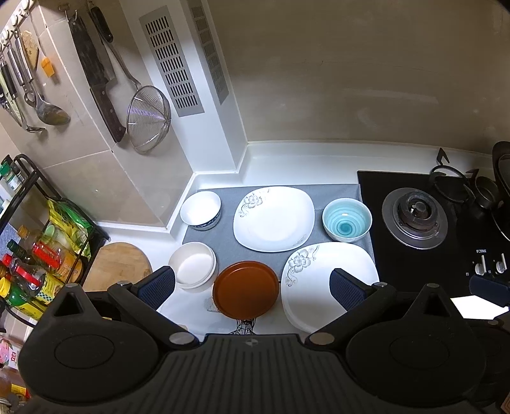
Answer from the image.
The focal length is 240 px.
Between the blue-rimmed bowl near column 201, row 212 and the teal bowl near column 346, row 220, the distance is 38.6 centimetres.
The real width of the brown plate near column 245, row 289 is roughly 15.2 centimetres.
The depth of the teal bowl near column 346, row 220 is 58.2 centimetres.
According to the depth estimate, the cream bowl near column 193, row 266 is 58.6 centimetres from the camera.
